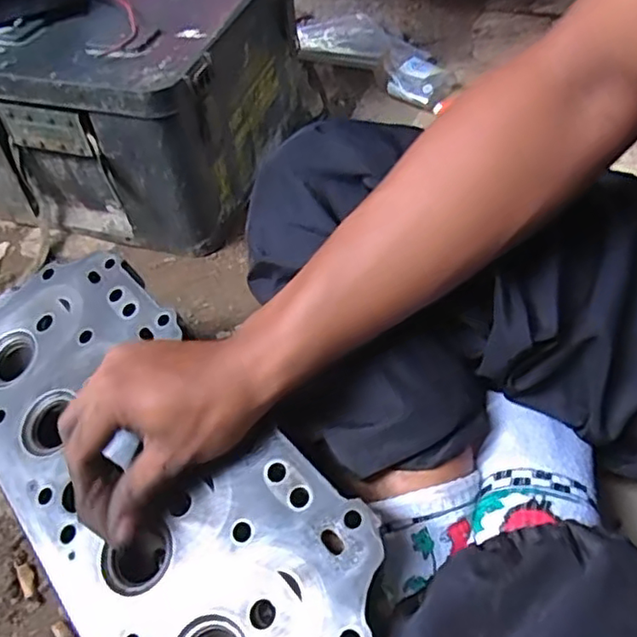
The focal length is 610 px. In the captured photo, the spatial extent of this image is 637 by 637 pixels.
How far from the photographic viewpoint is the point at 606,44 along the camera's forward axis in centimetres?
31.5

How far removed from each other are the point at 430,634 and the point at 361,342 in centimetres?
16.5

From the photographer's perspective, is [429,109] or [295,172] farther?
[429,109]

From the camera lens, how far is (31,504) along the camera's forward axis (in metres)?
0.416

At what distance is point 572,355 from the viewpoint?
1.325 feet

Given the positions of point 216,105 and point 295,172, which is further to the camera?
point 216,105

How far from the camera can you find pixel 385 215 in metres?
0.354

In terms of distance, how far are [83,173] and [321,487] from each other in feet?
1.821

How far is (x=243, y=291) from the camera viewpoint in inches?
27.97

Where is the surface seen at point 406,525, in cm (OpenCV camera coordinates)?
(5.7, 13.5, 39.6)

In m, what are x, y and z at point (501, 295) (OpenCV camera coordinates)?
(0.113, -0.014, 0.383)

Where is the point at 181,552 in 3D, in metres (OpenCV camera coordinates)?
(-0.084, 0.143, 0.368)

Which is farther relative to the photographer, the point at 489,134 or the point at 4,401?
the point at 4,401

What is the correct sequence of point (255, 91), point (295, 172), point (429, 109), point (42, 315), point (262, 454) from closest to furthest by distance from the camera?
point (262, 454), point (295, 172), point (42, 315), point (255, 91), point (429, 109)

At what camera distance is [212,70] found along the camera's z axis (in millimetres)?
664

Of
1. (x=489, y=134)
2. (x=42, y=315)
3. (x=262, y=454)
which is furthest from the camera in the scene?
(x=42, y=315)

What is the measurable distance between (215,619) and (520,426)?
23.9cm

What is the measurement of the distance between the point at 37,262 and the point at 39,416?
1.288 ft

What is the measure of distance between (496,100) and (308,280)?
14.4cm

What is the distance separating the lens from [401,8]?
4.091ft

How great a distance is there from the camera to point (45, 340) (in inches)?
19.19

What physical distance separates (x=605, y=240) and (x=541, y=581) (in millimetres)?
225

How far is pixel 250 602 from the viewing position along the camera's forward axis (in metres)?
0.341
